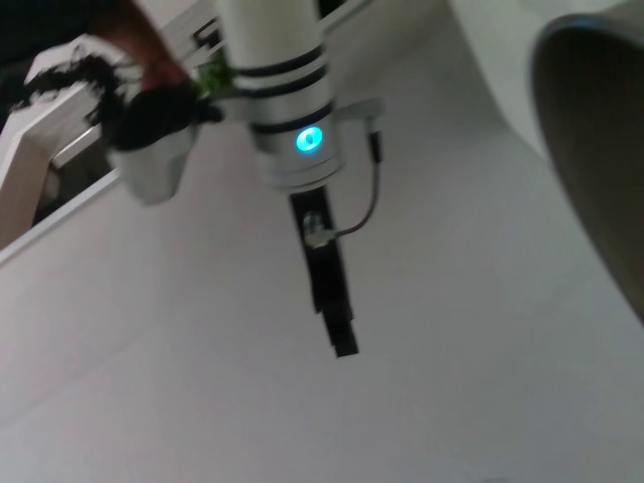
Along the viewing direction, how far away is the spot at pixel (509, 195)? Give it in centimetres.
approx. 62.8 cm
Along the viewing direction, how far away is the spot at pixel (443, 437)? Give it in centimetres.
approx. 53.6 cm
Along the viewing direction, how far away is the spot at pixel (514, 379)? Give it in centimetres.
approx. 53.2 cm
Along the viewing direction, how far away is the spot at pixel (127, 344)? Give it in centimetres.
approx. 77.5 cm
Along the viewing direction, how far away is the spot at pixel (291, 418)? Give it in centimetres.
approx. 61.7 cm
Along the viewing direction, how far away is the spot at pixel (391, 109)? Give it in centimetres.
approx. 76.7 cm
